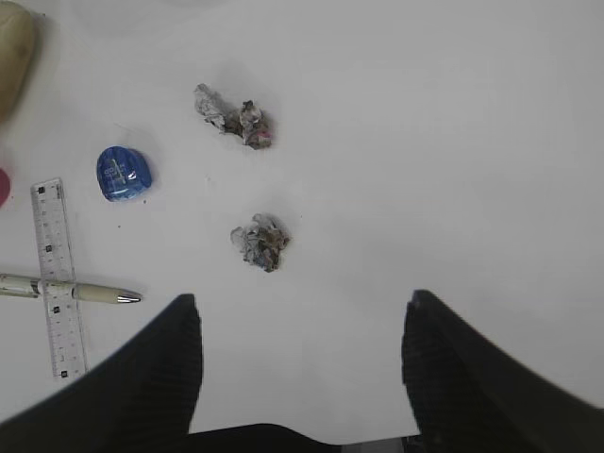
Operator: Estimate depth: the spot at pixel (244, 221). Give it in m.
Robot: 0.362 metres
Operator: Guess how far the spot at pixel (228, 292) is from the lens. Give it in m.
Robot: 0.364 metres
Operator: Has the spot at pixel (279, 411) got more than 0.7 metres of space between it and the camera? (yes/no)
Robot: no
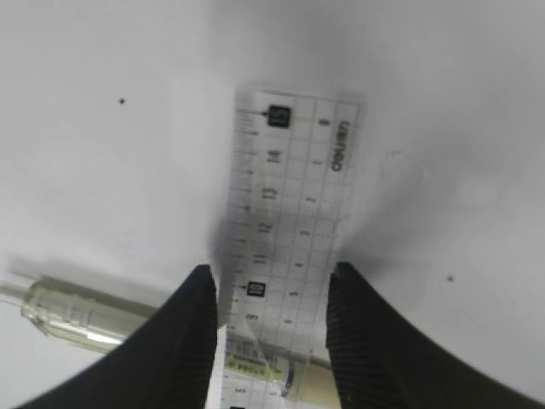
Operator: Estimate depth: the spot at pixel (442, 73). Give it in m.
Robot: 0.088 metres
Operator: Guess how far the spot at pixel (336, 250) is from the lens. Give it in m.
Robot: 0.116 metres
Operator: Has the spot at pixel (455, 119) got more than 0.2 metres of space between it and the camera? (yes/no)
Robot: no
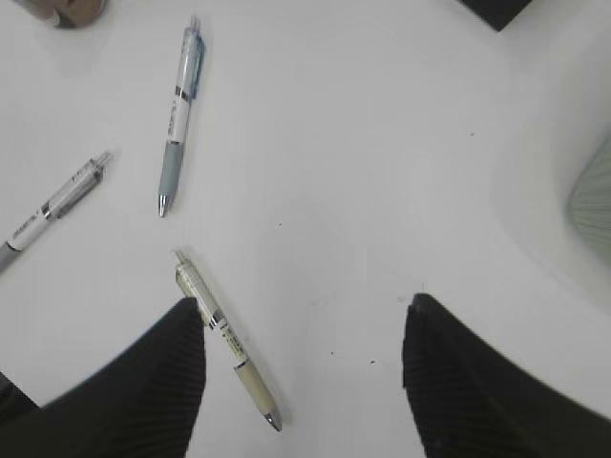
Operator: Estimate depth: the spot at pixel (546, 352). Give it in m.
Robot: 0.336 metres
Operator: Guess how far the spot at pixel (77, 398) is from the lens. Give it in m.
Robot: 0.075 metres
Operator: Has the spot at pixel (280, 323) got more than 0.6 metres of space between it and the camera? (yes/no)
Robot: no
